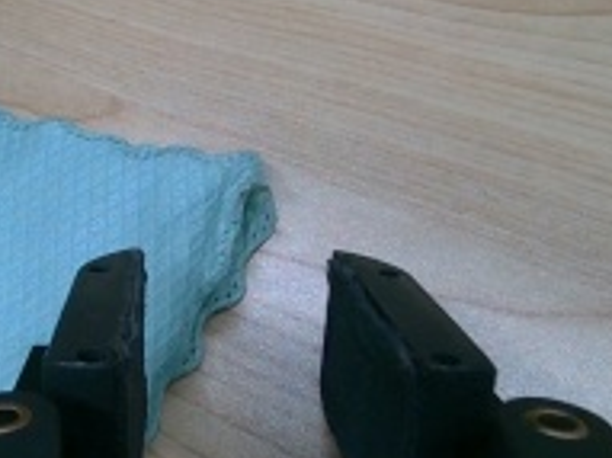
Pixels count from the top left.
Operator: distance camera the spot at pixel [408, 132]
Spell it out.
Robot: Five inches.
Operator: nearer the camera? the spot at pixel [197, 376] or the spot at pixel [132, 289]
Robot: The spot at pixel [132, 289].
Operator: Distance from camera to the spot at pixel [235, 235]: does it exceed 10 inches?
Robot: No.
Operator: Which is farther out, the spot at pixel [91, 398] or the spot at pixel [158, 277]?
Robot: The spot at pixel [158, 277].
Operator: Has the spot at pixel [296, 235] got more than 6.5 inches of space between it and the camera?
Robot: No.
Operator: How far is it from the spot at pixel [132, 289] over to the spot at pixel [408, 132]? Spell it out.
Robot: Three inches.
